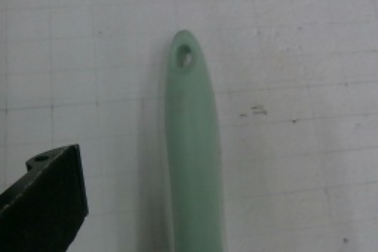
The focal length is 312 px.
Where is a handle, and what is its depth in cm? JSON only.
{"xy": [195, 165], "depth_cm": 14.2}
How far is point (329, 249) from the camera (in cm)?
16.3
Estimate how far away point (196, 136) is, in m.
0.145
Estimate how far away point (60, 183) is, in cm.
6.8
